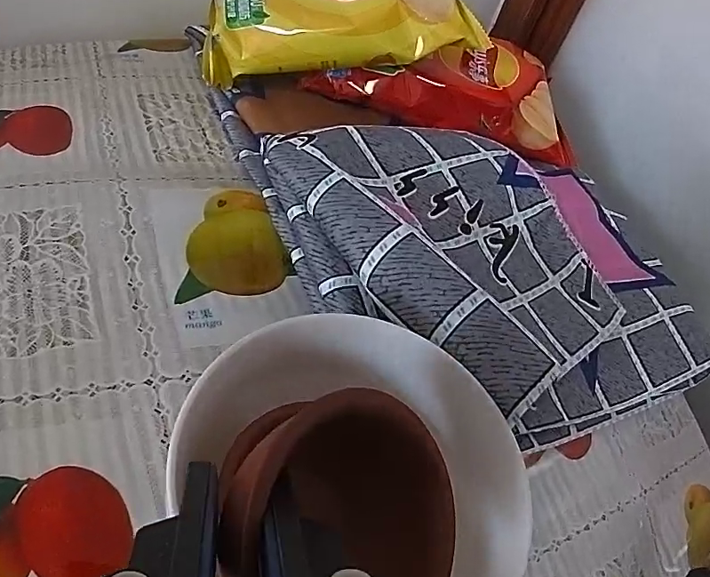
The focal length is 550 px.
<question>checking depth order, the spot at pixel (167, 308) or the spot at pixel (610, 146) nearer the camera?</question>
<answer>the spot at pixel (167, 308)</answer>
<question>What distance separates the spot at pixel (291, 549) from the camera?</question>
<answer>approximately 8.4 cm</answer>
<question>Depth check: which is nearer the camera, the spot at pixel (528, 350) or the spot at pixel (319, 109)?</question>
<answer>the spot at pixel (528, 350)</answer>
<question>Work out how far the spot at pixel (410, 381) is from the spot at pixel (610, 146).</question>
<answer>approximately 44.7 cm</answer>
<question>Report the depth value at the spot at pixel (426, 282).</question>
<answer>approximately 21.8 cm</answer>
